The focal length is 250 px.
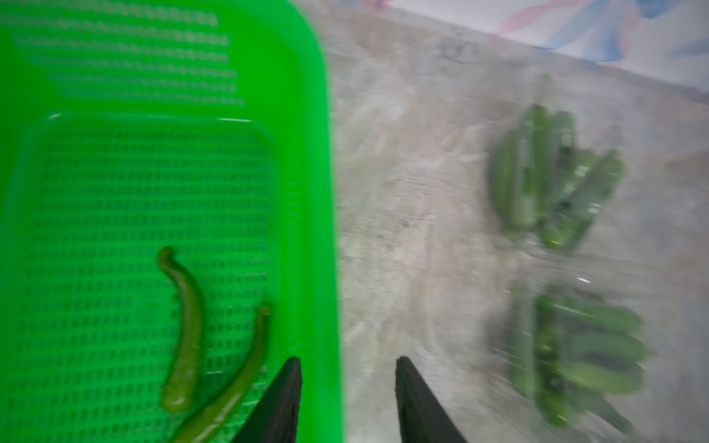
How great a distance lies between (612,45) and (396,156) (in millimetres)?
350

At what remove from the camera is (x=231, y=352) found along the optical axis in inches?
7.59

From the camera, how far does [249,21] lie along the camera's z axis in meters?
0.158

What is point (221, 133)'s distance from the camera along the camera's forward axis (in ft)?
0.734

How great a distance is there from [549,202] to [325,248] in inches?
8.75

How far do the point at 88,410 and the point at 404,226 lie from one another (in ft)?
0.896

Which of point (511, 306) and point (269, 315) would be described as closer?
point (269, 315)

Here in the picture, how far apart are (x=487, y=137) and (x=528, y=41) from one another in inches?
6.73

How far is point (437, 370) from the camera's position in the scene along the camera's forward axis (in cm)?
22.1

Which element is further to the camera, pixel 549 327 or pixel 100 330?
pixel 549 327

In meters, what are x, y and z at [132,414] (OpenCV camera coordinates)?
(-0.153, 0.124, 0.174)

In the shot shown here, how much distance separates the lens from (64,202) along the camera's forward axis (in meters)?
0.192

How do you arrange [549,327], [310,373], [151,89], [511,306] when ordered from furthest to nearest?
[511,306] → [549,327] → [151,89] → [310,373]

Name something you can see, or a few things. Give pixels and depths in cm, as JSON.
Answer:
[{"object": "bright green perforated plastic basket", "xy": [307, 153], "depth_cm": 14.0}]

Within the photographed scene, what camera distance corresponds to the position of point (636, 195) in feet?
0.950

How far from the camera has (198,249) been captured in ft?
0.666

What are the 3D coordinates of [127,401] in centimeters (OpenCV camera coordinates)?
(-15.7, 11.7, 17.5)

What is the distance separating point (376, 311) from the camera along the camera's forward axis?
0.222 meters
